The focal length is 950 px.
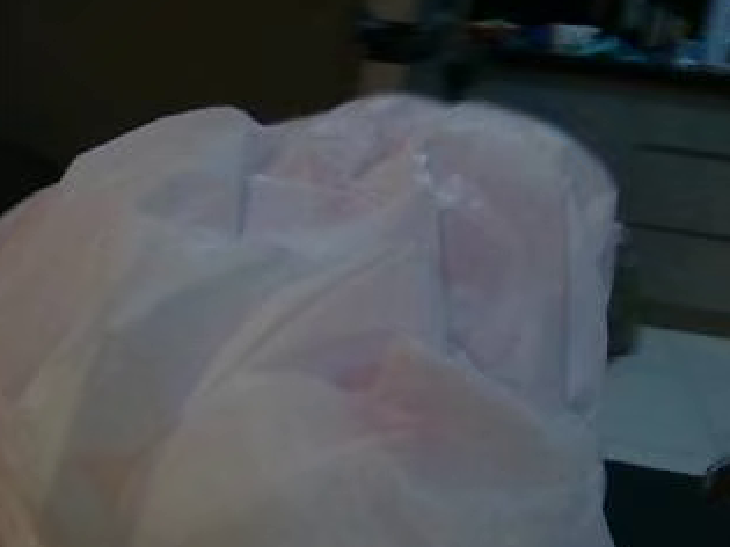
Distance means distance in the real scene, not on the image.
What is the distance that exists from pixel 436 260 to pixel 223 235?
0.020m

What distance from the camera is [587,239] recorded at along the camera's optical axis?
107 millimetres

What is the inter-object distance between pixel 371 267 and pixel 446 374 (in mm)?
14

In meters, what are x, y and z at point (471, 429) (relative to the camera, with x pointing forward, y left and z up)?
(0.076, -0.009, -0.013)

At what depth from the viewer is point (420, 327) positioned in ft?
0.260

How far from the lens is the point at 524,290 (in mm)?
92

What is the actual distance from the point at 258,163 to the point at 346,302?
0.077 feet

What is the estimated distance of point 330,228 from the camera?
91mm

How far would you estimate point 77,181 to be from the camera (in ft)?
0.335

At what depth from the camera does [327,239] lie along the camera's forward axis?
0.295 feet

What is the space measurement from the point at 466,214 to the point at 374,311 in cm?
1.9

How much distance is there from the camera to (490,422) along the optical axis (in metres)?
0.077

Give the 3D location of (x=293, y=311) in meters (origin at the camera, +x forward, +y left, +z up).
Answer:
(0.081, 0.006, -0.003)

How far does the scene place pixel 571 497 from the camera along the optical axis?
0.250 feet

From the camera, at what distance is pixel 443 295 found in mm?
86

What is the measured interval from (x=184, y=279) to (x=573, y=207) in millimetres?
45

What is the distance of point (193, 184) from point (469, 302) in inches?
1.15

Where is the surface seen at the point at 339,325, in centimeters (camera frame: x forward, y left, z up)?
(8.0, 0.2, -0.4)
